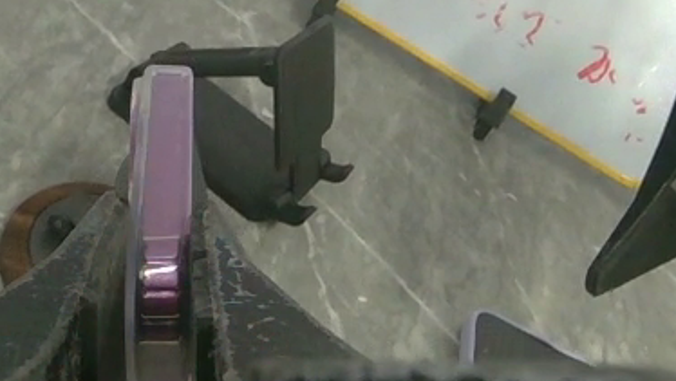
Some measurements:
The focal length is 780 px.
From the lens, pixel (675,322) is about 56.8 centimetres away.
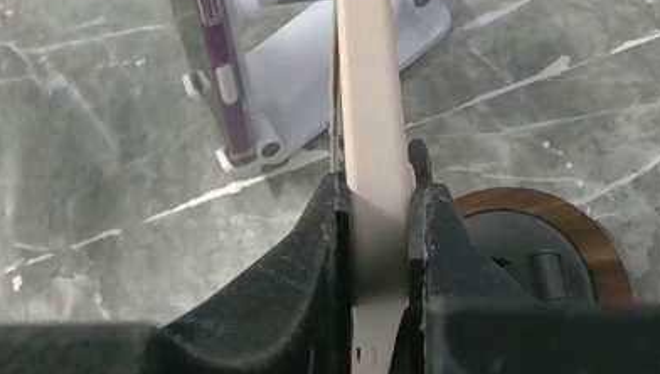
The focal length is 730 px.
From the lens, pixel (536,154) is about 28.1 centimetres away.
